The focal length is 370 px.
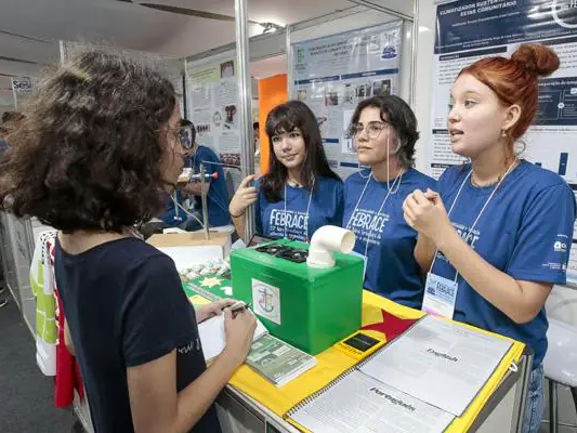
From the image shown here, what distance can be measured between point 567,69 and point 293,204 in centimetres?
126

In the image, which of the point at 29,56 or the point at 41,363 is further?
the point at 29,56

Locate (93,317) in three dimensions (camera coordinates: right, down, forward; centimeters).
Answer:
(-33, 17, 62)

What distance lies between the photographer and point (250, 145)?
4.98 ft

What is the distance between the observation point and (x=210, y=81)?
3.07 meters

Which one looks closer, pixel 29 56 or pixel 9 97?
pixel 29 56

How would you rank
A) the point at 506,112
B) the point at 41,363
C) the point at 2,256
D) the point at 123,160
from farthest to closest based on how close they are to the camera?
1. the point at 2,256
2. the point at 41,363
3. the point at 506,112
4. the point at 123,160

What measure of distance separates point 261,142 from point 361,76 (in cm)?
242

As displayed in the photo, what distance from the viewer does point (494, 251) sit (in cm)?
95

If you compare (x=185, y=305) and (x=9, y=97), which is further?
(x=9, y=97)

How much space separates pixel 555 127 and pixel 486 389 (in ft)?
4.58

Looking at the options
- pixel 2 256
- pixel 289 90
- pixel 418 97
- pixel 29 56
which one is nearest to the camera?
pixel 418 97

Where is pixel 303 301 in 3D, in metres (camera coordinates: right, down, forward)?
(0.03, 0.18, 0.80)

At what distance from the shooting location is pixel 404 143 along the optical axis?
4.83 feet

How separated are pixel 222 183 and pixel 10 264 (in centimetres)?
210

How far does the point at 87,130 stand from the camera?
563 millimetres

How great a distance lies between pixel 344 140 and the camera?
2374 millimetres

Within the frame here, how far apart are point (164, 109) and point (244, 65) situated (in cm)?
85

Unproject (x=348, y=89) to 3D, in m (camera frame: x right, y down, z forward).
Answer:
(0.37, -0.79, 2.31)

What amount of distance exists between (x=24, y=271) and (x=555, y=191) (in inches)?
120

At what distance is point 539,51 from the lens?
918 mm

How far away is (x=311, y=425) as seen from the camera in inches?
24.2

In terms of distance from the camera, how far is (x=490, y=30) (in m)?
1.75
